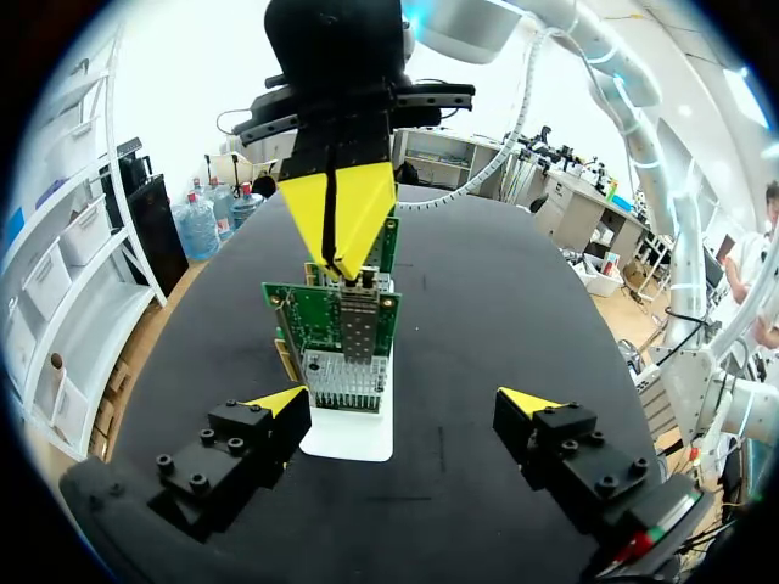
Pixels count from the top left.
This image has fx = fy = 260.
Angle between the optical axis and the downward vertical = 48°
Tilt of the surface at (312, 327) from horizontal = 83°
